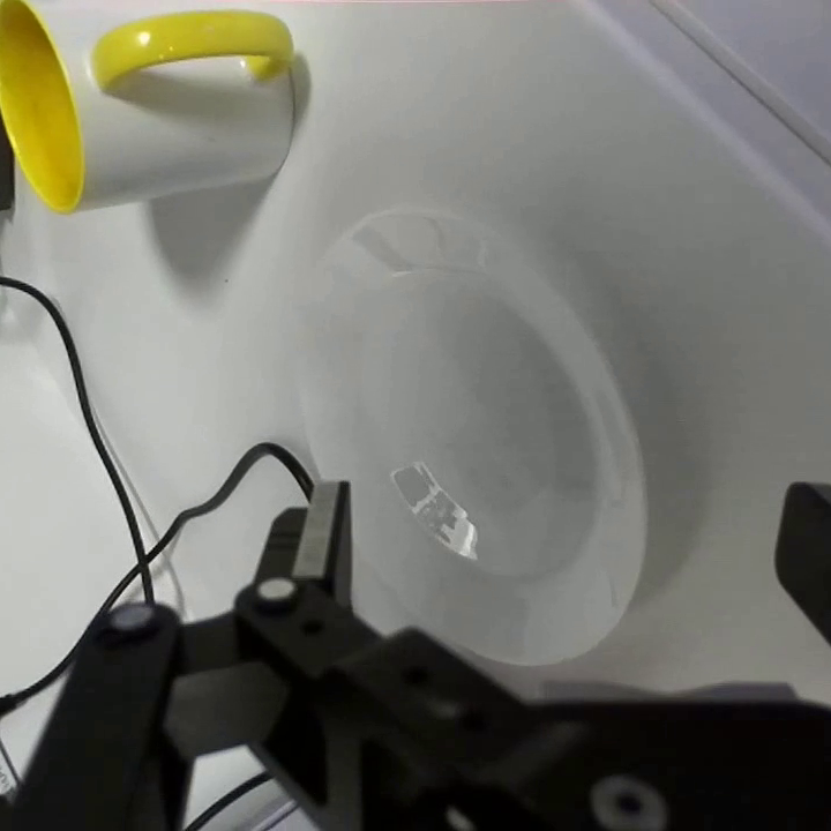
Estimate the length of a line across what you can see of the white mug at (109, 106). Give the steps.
Real size ≈ 12.4 cm
Edge pixels: (0, 106), (296, 106)
Size in pixels = 296 - 0 = 296 px
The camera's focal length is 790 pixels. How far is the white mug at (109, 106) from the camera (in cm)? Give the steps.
Depth = focal length · real size / size in pixels = 790 · 12.4 / 296 = 33.1 cm
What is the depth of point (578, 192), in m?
0.250
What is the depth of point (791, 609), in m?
0.242
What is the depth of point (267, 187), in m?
0.375
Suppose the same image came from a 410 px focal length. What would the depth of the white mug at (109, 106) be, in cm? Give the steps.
Depth = focal length · real size / size in pixels = 410 · 12.4 / 296 = 17.2 cm
